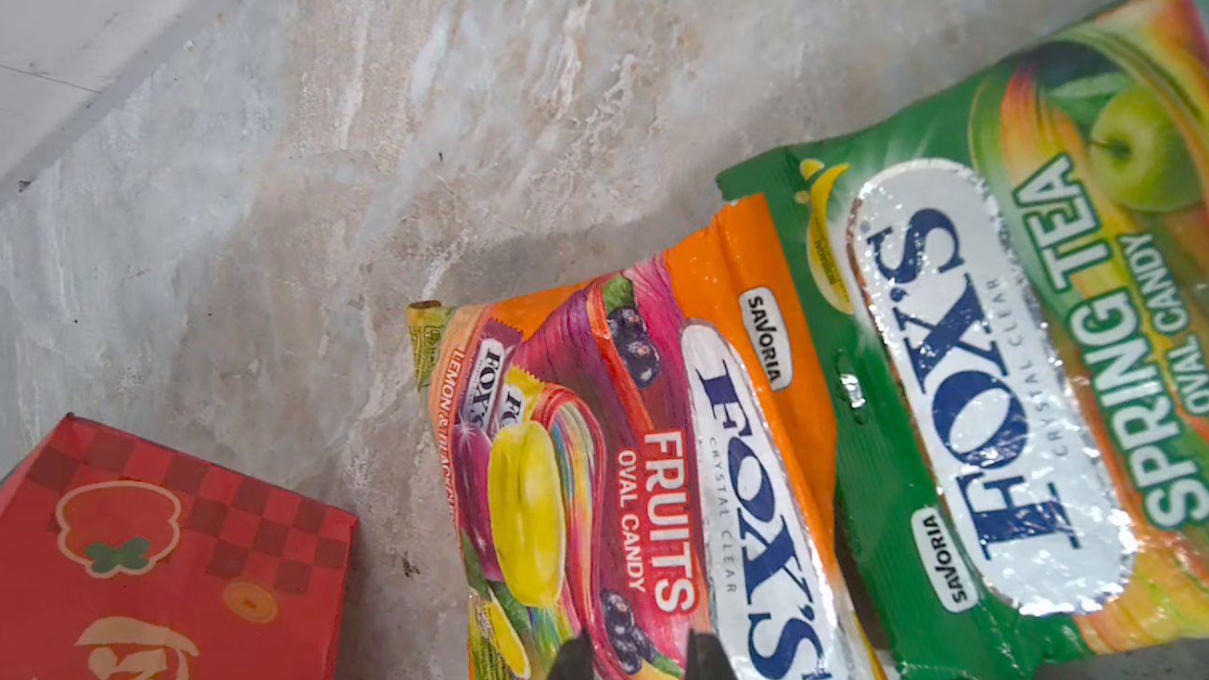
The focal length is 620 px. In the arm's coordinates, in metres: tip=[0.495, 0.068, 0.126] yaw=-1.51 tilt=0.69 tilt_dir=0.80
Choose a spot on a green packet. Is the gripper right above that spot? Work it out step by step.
Green packet: pixel (1179, 287)
Where the gripper would land: (774, 530)
Offset right in the image ≈ 0.082 m
Offset up in the image ≈ 0.057 m
Image right, in the arm's axes = (cos(yaw), sin(yaw)) = (cos(-1.51), sin(-1.51)) = (0.061, -0.998)
Image up, in the arm's axes = (-sin(yaw), cos(yaw)) = (0.998, 0.061)
Move = offset right · image right + offset up · image up = 0.082 · (0.061, -0.998) + 0.057 · (0.998, 0.061) = (0.062, -0.078) m
Target = tip + move = (0.495, 0.068) + (0.062, -0.078) = (0.557, -0.010) m
Distance to move = √(0.062² + (-0.078)²) = 0.100 m
Lined up (within 0.02 m)? 0.100 ≥ 0.02, so no
